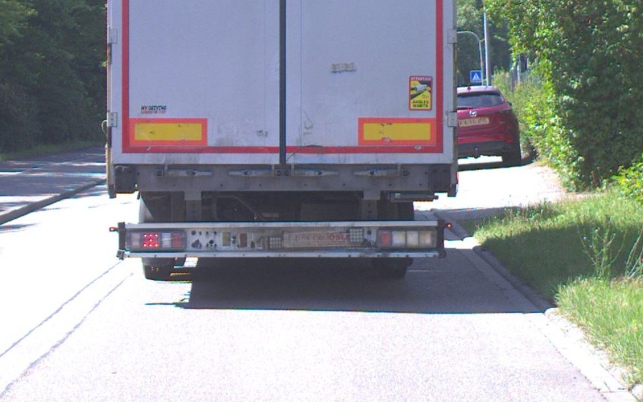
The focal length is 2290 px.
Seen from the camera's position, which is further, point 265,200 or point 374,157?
point 265,200

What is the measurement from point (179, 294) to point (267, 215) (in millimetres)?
2010

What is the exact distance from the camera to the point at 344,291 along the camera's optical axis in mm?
18039

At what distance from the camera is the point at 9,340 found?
14801mm

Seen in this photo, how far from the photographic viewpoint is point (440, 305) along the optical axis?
16.7m

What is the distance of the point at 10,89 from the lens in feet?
239

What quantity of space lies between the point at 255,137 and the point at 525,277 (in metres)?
4.20

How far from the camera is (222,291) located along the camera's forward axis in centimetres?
1796

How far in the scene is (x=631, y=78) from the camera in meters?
32.8

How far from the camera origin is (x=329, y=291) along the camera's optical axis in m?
18.0

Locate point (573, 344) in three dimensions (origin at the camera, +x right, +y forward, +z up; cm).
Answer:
(154, 1401, -87)

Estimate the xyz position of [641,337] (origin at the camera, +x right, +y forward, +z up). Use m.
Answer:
(1.78, 12.79, -0.75)

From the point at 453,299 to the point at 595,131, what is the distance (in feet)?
52.5

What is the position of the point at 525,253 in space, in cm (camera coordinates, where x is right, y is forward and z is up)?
(188, 2105, -47)

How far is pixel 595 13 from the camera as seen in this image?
33.4 metres

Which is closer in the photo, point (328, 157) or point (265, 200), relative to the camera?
point (328, 157)

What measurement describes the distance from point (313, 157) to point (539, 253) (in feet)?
13.7

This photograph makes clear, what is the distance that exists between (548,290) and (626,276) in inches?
57.6

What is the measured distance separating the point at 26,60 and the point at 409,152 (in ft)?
203

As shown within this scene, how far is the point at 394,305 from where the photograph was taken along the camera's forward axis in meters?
16.7
